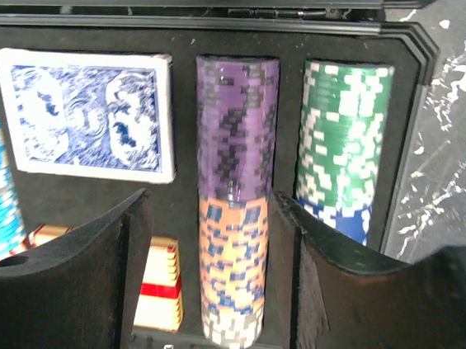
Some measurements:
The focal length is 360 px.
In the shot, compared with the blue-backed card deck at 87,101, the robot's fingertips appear lower.
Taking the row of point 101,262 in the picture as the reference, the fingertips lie above it.
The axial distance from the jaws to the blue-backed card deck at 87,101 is 0.054 m.
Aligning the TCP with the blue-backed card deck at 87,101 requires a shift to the left.
